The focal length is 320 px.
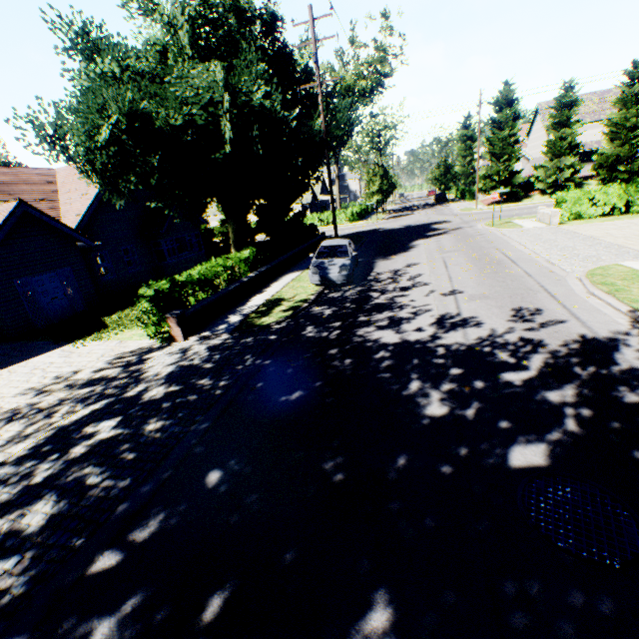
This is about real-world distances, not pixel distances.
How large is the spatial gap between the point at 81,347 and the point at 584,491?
1368cm

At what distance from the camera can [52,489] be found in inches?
196

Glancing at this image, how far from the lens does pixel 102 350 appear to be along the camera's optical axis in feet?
34.8

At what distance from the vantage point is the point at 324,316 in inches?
423

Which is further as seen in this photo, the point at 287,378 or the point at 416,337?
the point at 416,337

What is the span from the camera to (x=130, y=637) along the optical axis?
3.09 meters

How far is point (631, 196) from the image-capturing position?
65.2 feet

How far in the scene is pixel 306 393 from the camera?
6566 mm

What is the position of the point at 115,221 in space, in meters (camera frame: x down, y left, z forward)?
(-5.97, 12.40, 19.41)

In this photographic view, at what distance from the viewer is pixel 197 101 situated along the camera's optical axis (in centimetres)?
1213

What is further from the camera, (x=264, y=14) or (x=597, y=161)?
(x=597, y=161)

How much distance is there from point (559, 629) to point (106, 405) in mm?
8228

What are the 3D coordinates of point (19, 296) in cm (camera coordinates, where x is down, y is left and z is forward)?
(-100, 1280, 1363)

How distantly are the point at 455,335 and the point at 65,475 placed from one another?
8.40m

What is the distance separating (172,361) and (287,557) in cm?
669

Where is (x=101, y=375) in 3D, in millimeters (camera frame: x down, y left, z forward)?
(1552, 6001, 8789)

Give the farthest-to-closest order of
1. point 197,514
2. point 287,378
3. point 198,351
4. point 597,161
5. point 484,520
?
point 597,161 > point 198,351 > point 287,378 > point 197,514 > point 484,520

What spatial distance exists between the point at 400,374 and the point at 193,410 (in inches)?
172

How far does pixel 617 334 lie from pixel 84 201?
23469 millimetres

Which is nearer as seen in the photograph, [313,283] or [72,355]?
[72,355]

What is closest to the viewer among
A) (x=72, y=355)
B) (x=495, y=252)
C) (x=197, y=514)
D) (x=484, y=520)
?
(x=484, y=520)

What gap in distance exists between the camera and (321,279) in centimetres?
1361

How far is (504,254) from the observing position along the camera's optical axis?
15273 mm
